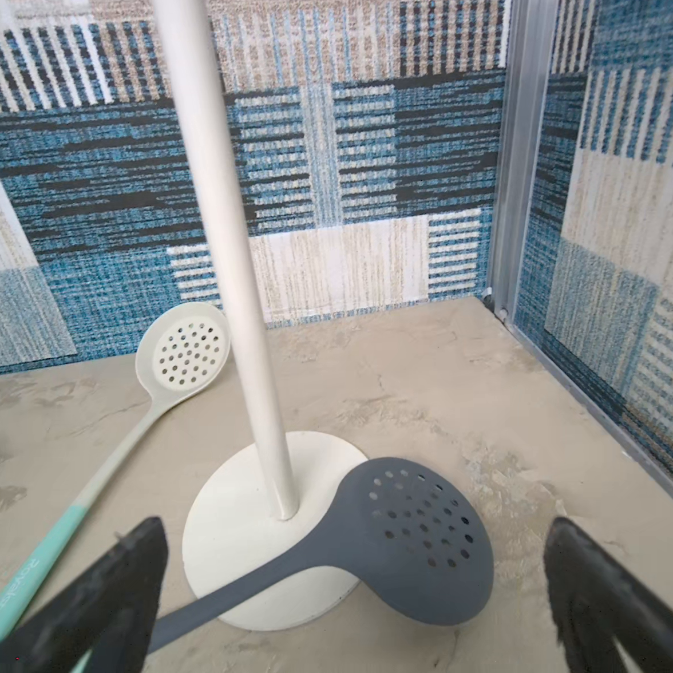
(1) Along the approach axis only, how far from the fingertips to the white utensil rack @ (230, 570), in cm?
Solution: 9.3 cm from the fingertips.
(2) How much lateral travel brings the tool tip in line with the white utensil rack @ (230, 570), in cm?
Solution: Roughly 8.2 cm left.
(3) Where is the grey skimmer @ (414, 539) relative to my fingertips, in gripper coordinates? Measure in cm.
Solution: The gripper should go 3.1 cm right, 10.8 cm down and 8.1 cm forward.
